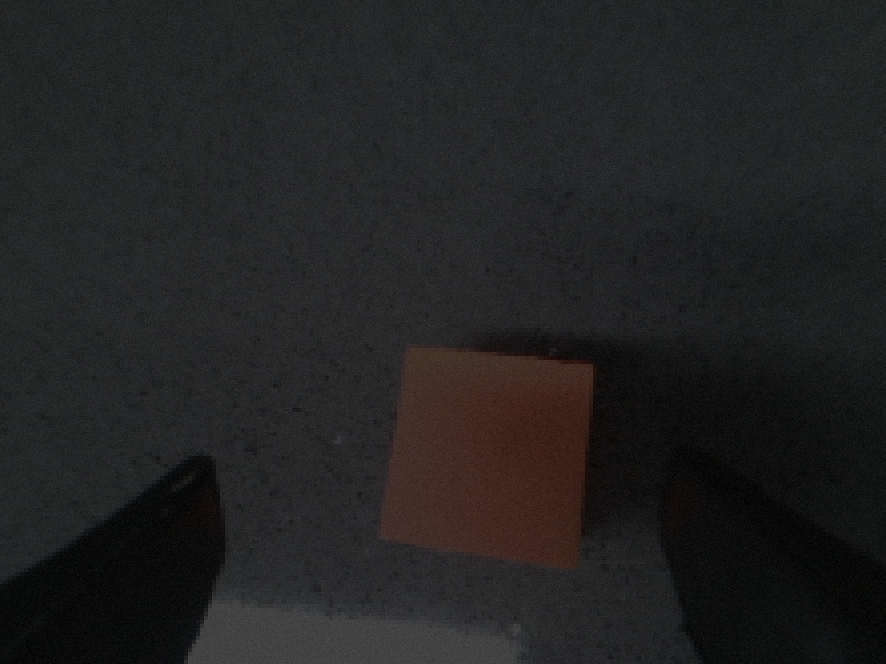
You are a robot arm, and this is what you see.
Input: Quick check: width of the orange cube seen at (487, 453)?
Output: 5.9 cm
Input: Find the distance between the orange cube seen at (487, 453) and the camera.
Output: 20.8 cm
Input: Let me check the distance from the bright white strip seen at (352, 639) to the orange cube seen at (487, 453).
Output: 10.7 cm
